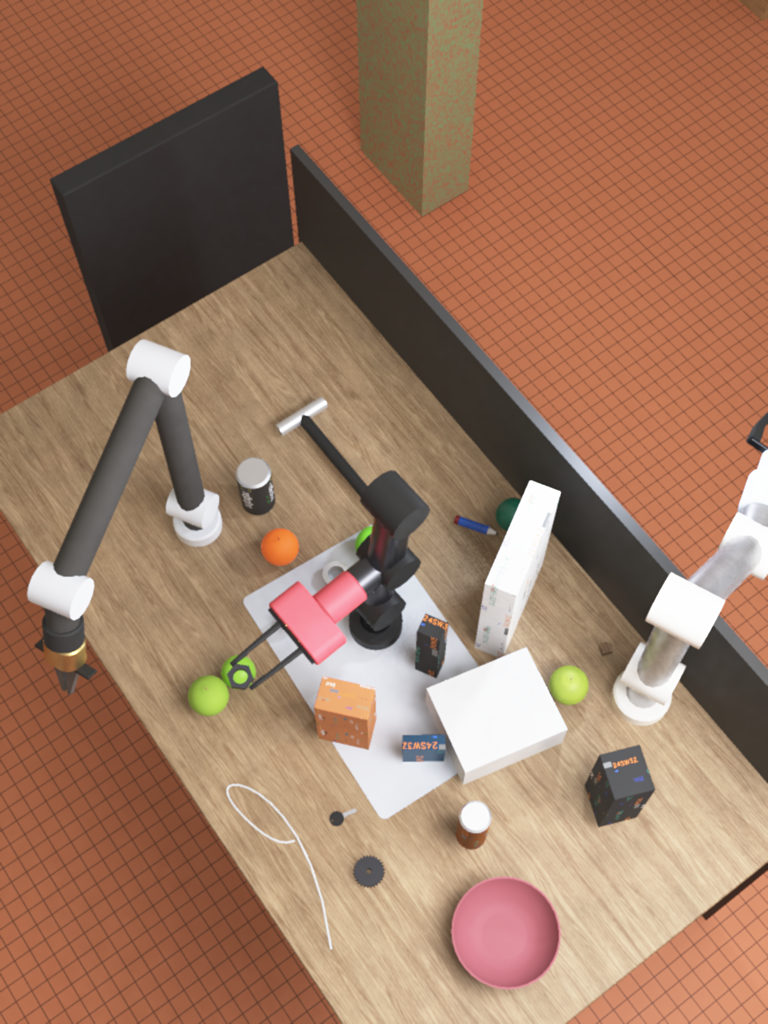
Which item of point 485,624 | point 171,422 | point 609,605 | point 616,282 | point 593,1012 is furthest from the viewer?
point 616,282

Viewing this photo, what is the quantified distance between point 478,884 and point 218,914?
106.8cm

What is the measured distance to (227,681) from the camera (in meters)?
2.419

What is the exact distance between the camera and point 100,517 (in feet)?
6.814

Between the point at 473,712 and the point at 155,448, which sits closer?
the point at 473,712

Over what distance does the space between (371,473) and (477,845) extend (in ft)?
2.481

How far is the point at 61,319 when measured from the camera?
3.855m

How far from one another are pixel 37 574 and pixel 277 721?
1.873ft

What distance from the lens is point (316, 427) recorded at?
2670 millimetres

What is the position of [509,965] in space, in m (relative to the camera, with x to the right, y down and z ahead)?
(0.208, 0.751, 2.236)

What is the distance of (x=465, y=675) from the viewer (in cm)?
237.8

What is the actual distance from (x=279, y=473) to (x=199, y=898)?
3.643 ft

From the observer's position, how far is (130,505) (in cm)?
262.2

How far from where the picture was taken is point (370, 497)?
82.68 inches

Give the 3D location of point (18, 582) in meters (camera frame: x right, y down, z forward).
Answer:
(-0.945, 0.182, 3.493)

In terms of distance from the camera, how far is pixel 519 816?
2351mm

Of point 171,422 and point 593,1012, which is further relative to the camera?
point 593,1012

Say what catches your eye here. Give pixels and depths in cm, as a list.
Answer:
- hammer (321, 440): 265.6 cm
- can (255, 486): 250.4 cm
